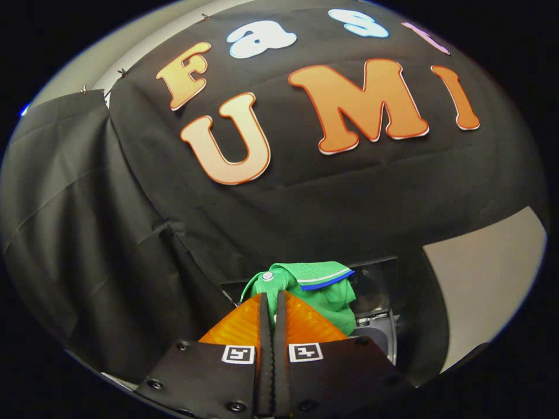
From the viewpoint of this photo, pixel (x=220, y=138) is 57 centimeters away.
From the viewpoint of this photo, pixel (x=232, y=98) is 50 centimeters away.
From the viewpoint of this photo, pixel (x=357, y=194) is 59 centimeters away.
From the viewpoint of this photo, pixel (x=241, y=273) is 87 centimeters away.
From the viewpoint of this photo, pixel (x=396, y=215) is 59 centimeters away.
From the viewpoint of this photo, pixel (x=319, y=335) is 7 centimeters away.
